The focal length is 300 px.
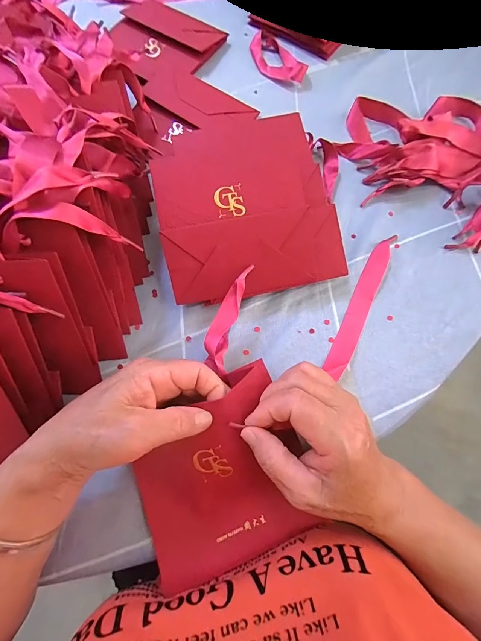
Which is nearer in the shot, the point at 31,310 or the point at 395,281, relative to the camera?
the point at 31,310

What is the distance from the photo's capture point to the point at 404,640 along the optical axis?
15.8cm

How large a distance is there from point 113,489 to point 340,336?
245mm

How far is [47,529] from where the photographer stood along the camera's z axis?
0.199 metres

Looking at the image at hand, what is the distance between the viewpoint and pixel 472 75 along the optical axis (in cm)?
42.1

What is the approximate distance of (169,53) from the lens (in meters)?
0.423

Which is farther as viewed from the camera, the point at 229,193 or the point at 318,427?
the point at 229,193

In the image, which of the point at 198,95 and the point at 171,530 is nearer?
the point at 171,530

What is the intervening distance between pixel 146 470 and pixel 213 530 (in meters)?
0.072

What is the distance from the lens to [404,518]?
21.1cm

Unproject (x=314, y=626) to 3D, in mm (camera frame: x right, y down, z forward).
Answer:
(43, 179, 173)

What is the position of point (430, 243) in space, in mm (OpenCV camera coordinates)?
(211, -85, 328)

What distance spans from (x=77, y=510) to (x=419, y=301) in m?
0.374

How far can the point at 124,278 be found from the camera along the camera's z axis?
10.98 inches

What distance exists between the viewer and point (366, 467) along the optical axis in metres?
0.188

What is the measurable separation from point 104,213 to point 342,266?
220mm

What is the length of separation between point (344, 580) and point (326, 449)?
0.086 meters

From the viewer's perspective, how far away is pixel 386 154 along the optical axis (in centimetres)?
34.8

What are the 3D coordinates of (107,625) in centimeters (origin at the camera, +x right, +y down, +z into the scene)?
(-8.3, 19.0, 18.5)

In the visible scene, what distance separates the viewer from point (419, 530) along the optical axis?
214mm

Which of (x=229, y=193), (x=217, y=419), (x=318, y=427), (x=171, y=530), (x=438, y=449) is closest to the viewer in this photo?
(x=318, y=427)

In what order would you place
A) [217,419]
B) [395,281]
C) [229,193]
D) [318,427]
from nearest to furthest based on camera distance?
[318,427] → [217,419] → [229,193] → [395,281]

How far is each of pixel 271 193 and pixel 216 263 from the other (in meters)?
0.088
